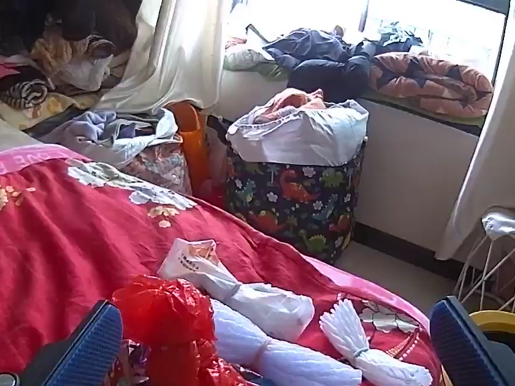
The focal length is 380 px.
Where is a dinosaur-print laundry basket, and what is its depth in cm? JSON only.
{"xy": [300, 204], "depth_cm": 131.2}
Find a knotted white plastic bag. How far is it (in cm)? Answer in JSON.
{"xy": [283, 312], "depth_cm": 33.1}
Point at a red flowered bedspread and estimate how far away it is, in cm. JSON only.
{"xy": [14, 260], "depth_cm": 36.6}
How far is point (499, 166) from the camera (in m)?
1.212
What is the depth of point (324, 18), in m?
2.195
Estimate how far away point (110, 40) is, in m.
1.597
